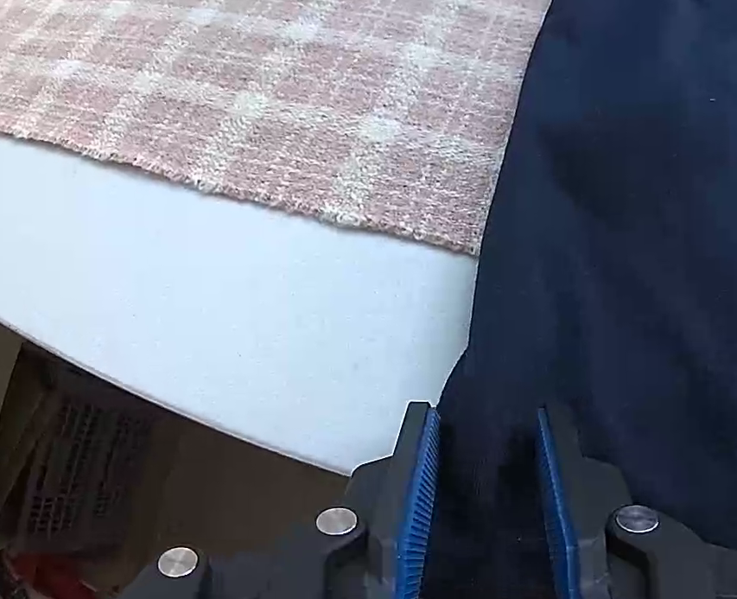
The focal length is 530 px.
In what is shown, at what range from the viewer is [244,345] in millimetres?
148

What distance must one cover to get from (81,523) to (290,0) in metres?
0.816

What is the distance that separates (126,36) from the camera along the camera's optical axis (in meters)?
0.194

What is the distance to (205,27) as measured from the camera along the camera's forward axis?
0.192 metres

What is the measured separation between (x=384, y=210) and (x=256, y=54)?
86mm

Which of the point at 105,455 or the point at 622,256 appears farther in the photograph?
the point at 105,455

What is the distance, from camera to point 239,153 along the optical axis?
16.9cm

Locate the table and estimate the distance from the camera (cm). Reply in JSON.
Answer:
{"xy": [151, 298], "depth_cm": 15.4}

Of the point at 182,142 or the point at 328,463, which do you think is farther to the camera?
the point at 182,142

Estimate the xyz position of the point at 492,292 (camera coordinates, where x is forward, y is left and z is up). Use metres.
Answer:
(0.136, -0.032, 0.002)

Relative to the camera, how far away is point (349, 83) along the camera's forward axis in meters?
0.177

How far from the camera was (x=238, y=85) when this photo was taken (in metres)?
0.179

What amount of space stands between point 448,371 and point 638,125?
0.334 feet

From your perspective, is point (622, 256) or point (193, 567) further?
point (622, 256)

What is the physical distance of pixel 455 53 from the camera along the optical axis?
0.180 m

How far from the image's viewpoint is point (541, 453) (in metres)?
0.101

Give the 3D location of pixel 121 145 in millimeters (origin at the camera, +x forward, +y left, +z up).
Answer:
(173, 93, 53)

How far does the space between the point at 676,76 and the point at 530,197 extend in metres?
0.084
